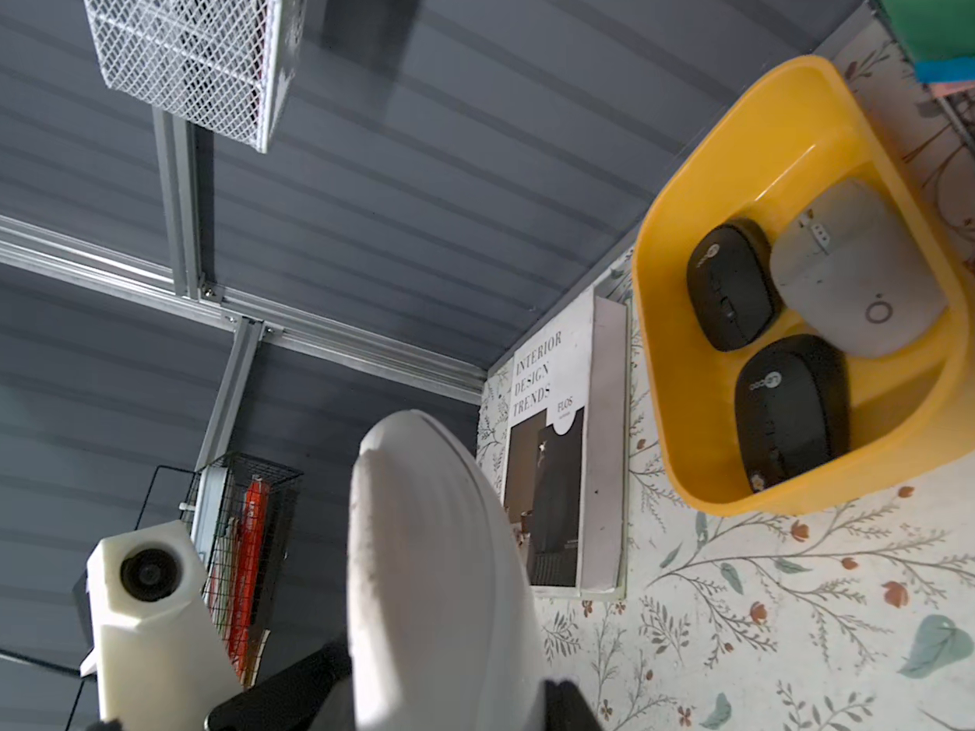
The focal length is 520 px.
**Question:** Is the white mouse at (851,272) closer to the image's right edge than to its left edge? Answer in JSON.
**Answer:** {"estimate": "yes"}

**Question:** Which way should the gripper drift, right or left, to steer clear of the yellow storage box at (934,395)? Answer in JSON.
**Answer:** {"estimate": "left"}

